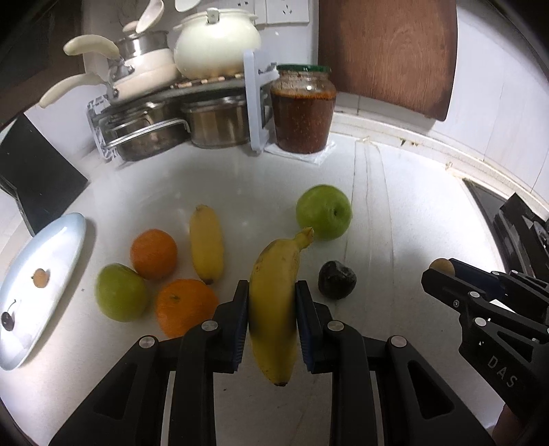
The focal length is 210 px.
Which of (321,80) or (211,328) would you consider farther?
(321,80)

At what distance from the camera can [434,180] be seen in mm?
281

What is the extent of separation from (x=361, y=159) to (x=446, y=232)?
0.18 m

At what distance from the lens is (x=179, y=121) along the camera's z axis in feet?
1.03

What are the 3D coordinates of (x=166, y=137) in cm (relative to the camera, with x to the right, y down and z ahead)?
(-21.0, -19.0, 35.0)

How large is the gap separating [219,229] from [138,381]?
0.16 meters

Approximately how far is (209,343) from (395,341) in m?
0.07

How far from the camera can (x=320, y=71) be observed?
0.23m

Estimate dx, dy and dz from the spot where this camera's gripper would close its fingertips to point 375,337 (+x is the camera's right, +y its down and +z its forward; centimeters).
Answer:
(7.8, 4.4, 0.0)

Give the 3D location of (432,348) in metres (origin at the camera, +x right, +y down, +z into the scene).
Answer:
(0.131, 0.094, 0.115)

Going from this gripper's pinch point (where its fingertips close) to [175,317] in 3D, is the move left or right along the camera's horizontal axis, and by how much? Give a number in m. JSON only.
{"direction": "left", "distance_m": 0.060}

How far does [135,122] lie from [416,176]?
51.5 cm

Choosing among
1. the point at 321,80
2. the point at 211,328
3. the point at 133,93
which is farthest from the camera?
the point at 133,93

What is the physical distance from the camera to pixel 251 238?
0.665 feet

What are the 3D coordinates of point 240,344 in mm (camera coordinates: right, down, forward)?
(-13, 44, 74)

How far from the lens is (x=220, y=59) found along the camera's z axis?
23.7 cm

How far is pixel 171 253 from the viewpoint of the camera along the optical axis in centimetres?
16.6

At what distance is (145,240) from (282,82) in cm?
26.8

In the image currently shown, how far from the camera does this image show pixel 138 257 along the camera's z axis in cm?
15.0

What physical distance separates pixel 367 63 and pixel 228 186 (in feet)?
1.08

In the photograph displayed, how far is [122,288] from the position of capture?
122mm

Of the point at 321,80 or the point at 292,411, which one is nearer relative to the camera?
the point at 292,411

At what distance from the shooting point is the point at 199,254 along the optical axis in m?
0.16

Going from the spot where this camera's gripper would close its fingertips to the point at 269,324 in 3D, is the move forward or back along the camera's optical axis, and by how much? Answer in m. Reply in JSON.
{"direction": "back", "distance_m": 0.037}

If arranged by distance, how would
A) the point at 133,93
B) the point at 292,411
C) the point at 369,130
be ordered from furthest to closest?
1. the point at 369,130
2. the point at 133,93
3. the point at 292,411

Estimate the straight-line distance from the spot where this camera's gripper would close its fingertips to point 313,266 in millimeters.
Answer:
61

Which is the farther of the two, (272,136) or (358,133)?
(358,133)
